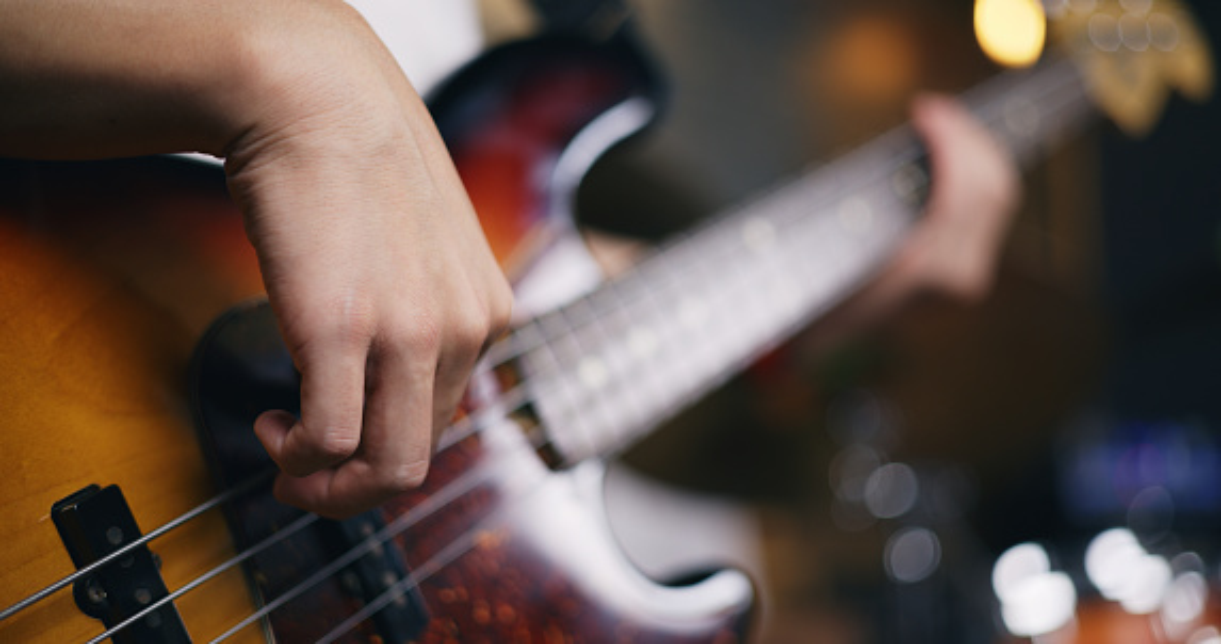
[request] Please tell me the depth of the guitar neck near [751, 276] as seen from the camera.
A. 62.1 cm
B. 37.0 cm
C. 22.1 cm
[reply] A.
